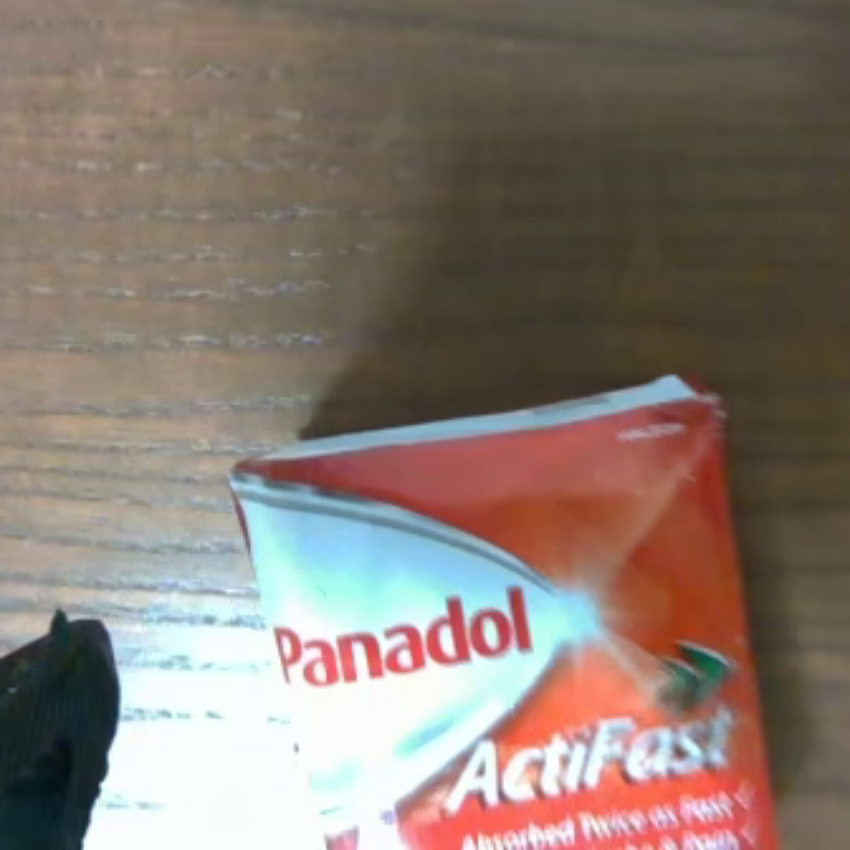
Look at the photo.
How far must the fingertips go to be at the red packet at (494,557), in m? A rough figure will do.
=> About 0.02 m from the red packet at (494,557).
